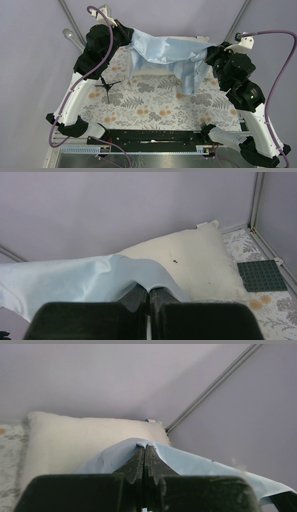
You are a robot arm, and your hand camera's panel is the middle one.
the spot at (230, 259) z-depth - 21.4in
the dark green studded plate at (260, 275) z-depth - 21.9in
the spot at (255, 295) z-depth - 20.9in
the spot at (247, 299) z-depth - 18.9in
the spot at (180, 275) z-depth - 20.4in
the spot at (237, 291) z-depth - 18.8in
